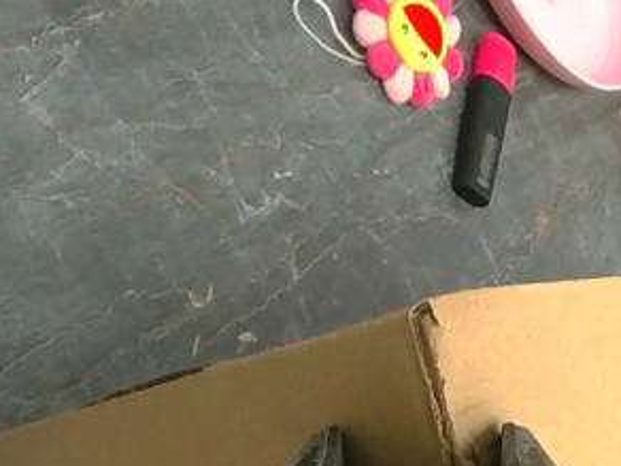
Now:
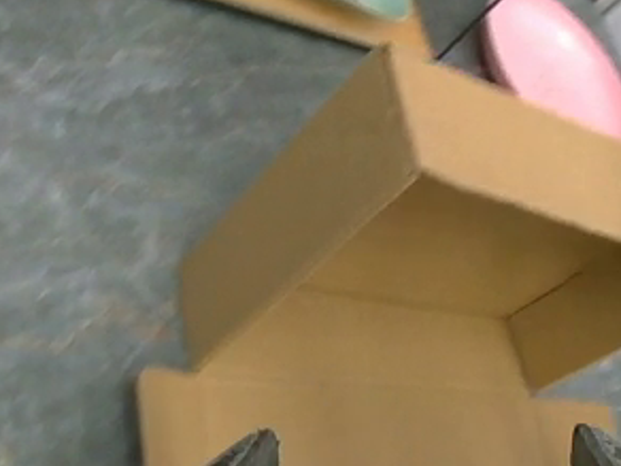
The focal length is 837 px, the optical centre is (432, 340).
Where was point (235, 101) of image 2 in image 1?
[68, 93]
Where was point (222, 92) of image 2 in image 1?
[43, 81]
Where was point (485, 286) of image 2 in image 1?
hidden
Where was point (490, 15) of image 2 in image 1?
out of view
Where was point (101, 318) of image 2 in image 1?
out of view
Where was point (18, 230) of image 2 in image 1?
out of view
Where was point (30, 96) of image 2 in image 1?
out of view
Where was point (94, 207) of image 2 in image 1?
out of view
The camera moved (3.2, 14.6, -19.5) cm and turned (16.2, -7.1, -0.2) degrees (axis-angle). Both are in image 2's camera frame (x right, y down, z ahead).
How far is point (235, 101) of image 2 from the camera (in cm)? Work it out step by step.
In image 1: (68, 93)
Lens distortion: small
Without the rotation = (68, 93) rotated by (-16.2, 7.1, 0.2) degrees = (198, 341)
Parallax in y = 341 - 101 = 240 px
Pixels from centre = 341 - 340 = 1 px
Depth = (focal length * move down - pixels from centre * move ahead) / parallax = (837 * 14.6 - 1 * (-19.5)) / 240 = (12220.2 - (-19.5)) / 240 = 12239.7 / 240 = 51.0 cm
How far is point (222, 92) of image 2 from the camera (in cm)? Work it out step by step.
In image 1: (43, 81)
Lens distortion: small
Without the rotation = (43, 81) rotated by (-16.2, 7.1, 0.2) degrees = (177, 331)
Parallax in y = 331 - 92 = 239 px
Pixels from centre = 331 - 340 = -9 px
Depth = (focal length * move down - pixels from centre * move ahead) / parallax = (837 * 14.6 - (-9) * (-19.5)) / 239 = (12220.2 - 175.5) / 239 = 12044.7 / 239 = 50.4 cm
